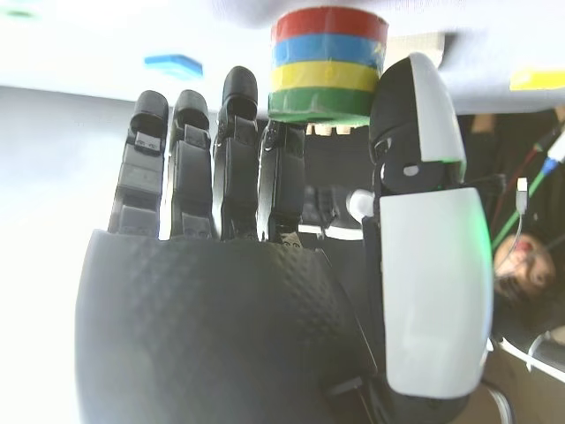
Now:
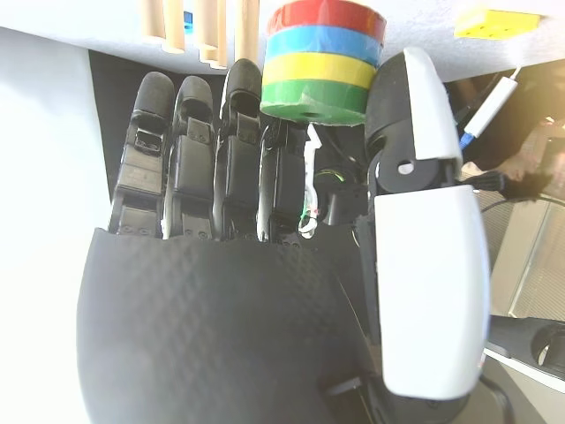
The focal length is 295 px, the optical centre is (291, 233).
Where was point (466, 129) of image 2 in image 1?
[550, 154]
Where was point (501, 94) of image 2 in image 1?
out of view
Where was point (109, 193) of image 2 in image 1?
hidden
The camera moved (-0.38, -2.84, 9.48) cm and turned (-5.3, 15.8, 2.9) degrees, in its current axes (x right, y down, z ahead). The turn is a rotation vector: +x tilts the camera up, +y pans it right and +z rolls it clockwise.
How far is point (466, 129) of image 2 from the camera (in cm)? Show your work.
In image 1: (550, 154)
Lens distortion: too large to triangulate
Depth by eye: about 48.5 cm
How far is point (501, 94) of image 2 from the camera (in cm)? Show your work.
In image 1: out of view, so can't triangulate
Depth by eye: about 43.0 cm
